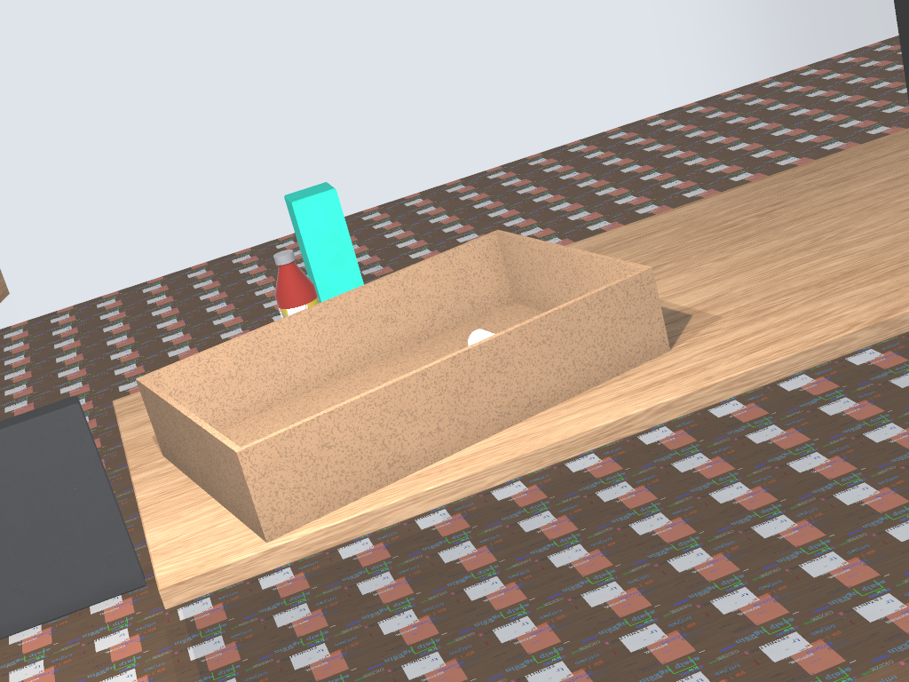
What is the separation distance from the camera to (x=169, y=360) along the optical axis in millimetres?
5249

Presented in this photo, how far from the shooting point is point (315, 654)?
309.0 cm

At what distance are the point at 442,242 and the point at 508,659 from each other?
120.44 inches

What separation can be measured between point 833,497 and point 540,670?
2.598 feet

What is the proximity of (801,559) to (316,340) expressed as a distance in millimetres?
1317

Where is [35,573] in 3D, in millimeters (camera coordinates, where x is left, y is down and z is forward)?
(1011, 560, 3504)

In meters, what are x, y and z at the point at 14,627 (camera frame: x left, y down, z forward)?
(1.067, 0.694, 3.525)

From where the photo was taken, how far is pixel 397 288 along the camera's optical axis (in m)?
2.16

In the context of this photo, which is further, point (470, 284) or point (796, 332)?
point (470, 284)

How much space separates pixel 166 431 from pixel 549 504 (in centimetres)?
164.5

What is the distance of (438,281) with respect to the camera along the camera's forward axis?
86.26 inches

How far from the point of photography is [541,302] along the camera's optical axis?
85.83 inches

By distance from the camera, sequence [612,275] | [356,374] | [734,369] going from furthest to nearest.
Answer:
[356,374] > [612,275] > [734,369]

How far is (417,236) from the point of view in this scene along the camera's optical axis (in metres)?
5.94

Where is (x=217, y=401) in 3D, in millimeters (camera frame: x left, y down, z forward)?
(335, 86, 2057)

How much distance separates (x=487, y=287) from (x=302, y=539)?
0.66 meters

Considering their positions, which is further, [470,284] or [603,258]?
[470,284]

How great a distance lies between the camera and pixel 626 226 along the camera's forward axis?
249.0cm

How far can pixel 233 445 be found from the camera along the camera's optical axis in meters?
1.68

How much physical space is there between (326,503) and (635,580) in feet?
4.77

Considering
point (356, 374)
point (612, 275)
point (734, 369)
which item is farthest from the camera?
point (356, 374)

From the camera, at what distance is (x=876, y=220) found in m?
2.20
